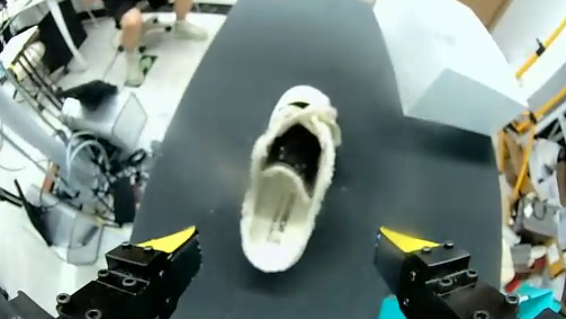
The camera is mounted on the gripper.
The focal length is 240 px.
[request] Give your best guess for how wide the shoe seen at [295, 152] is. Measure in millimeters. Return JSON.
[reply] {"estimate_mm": 84}
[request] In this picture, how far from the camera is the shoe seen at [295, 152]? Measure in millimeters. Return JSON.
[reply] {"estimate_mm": 279}
